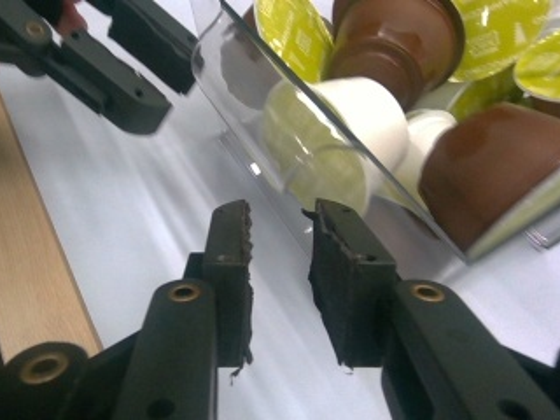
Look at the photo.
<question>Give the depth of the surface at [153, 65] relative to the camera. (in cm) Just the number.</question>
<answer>15.1</answer>
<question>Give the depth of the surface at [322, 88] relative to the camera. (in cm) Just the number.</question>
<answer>12.4</answer>
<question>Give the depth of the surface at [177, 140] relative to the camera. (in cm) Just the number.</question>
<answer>22.1</answer>
